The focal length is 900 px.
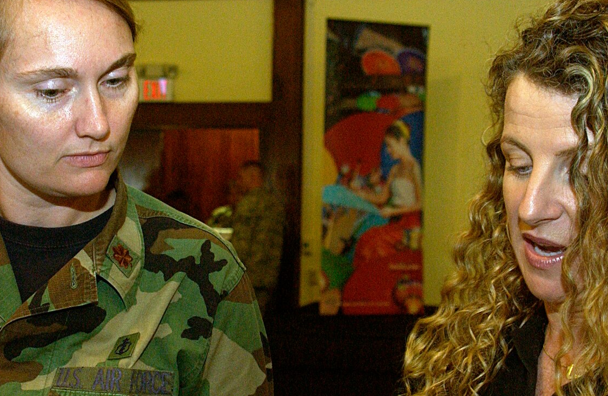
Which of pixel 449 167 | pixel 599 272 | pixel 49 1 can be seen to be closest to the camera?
pixel 599 272

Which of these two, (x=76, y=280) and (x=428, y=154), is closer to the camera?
(x=76, y=280)

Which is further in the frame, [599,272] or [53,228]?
[53,228]

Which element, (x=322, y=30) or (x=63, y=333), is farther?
(x=322, y=30)

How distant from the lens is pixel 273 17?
756cm

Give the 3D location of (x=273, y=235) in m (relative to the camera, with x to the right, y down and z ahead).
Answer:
(-0.22, 0.27, 6.42)

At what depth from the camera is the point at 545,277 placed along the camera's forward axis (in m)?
1.18

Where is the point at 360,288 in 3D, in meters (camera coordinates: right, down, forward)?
(0.44, 0.70, 6.93)

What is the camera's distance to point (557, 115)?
1.13 metres

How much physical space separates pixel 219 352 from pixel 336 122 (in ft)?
19.5

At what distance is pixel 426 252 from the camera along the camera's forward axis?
7.45 meters

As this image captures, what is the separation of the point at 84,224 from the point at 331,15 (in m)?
6.40

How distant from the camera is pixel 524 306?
140 cm

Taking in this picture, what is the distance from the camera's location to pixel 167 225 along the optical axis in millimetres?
1491

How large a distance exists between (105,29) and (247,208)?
16.5ft

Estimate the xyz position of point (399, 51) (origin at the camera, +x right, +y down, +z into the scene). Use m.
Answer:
(0.73, -1.11, 6.99)

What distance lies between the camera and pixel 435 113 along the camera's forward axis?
749 cm

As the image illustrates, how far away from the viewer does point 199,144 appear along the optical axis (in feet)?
25.2

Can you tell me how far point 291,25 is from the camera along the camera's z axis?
7514mm

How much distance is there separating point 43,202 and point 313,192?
6.01 metres

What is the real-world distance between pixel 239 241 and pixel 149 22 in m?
2.46

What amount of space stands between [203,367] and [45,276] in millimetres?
296

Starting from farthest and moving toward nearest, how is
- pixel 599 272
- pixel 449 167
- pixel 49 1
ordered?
1. pixel 449 167
2. pixel 49 1
3. pixel 599 272
